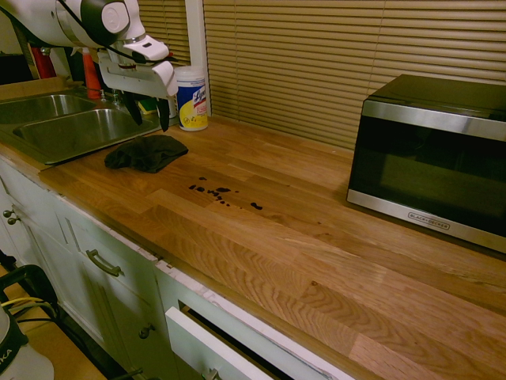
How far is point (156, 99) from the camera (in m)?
0.705
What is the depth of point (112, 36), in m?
0.550
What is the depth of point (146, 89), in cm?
69.1
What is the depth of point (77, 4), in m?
0.497
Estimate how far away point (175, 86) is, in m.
0.676
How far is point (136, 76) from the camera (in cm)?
68.2
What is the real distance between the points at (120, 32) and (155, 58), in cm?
7.9
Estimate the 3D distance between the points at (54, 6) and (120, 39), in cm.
12.2
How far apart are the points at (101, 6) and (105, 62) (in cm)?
20.8
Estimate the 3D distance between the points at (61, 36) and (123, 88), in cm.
19.0
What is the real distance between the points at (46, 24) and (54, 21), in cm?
2.0
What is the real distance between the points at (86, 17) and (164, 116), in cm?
26.2
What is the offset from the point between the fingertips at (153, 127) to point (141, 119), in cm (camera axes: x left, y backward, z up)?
3.4, -1.2, 2.1
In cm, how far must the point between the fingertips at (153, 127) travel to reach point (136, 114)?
5.1
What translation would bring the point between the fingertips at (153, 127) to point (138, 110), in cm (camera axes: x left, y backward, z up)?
3.6, 0.5, 4.0
